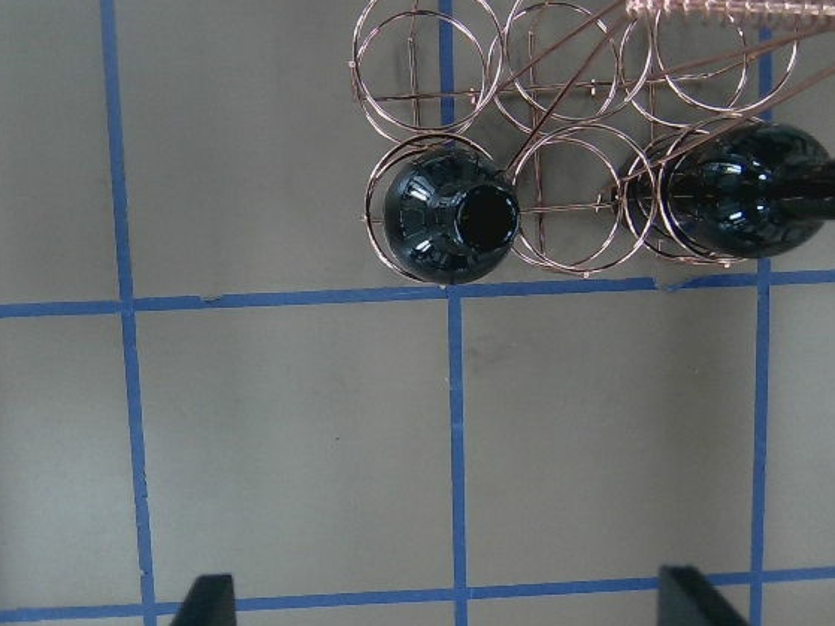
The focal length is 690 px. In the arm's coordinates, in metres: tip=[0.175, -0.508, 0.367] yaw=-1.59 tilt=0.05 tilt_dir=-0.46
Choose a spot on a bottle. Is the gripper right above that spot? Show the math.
Bottle: pixel (451, 206)
Going straight down, the gripper lands at: (398, 382)
Offset right in the image ≈ 0.016 m
Offset up in the image ≈ 0.101 m
Image right, in the arm's axes = (cos(yaw), sin(yaw)) = (cos(-1.59), sin(-1.59)) = (-0.019, -1.000)
Image up, in the arm's axes = (-sin(yaw), cos(yaw)) = (1.000, -0.019)
Move = offset right * image right + offset up * image up = 0.016 * (-0.019, -1.000) + 0.101 * (1.000, -0.019) = (0.101, -0.018) m
New position = tip + move = (0.175, -0.508) + (0.101, -0.018) = (0.276, -0.526) m
Length of the move = sqrt(0.101^2 + (-0.018)^2) = 0.103 m
Lined up (within 0.02 m)? 0.103 >= 0.02, so no
